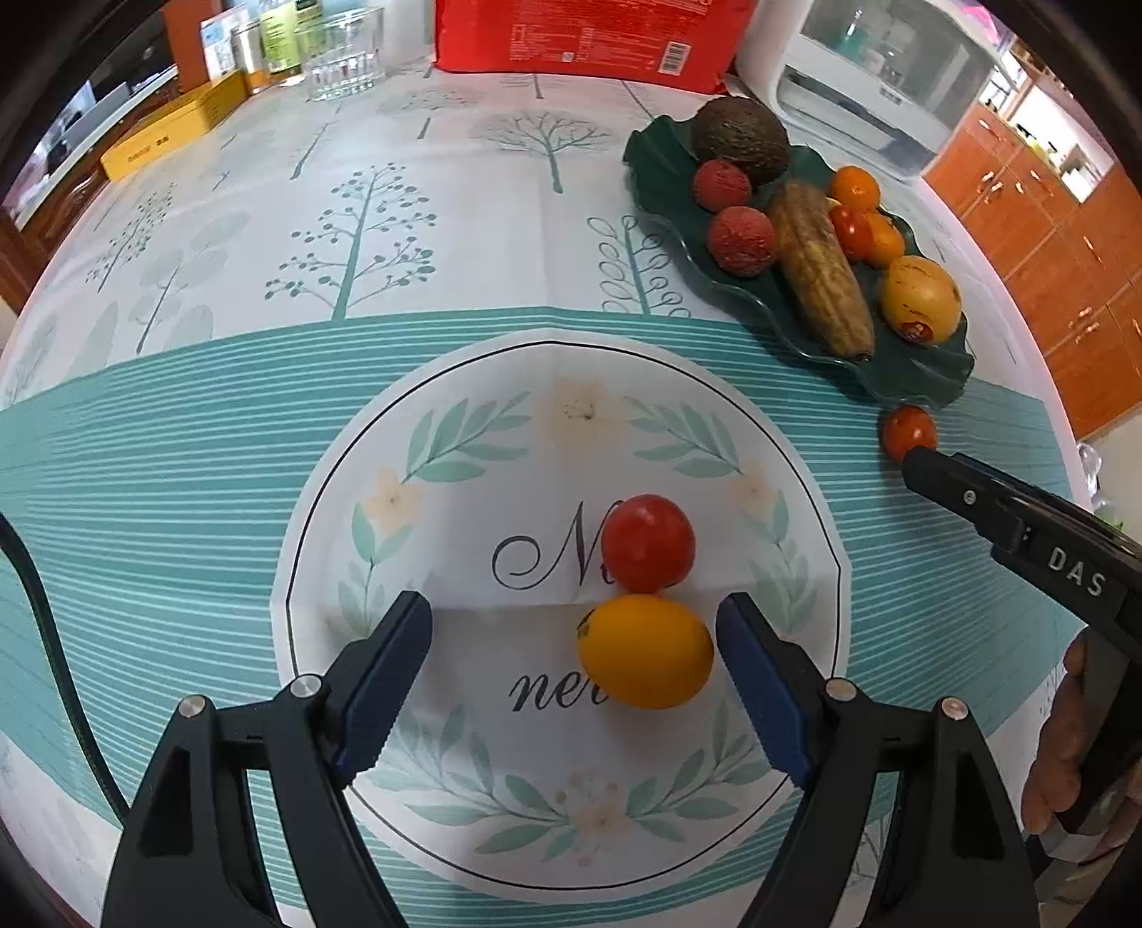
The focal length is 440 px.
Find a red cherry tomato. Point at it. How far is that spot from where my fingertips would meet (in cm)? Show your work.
Where the fingertips would meet: pixel (567, 597), depth ≈ 13.1 cm
Red cherry tomato: pixel (648, 536), depth ≈ 11.7 cm
Ahead = object depth − fingertip depth = 11.7 − 13.1 = -1.4 cm
Right of the fingertips ≈ 2.2 cm
Down from the fingertips ≈ -2.0 cm
Straight-line distance = √(ahead² + right² + down²) = √((-1.4)² + 2.2² + (-2.0)²) = 3.3 cm
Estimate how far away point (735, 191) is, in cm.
18.2
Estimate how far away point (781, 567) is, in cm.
14.1
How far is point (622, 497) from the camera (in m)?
0.142
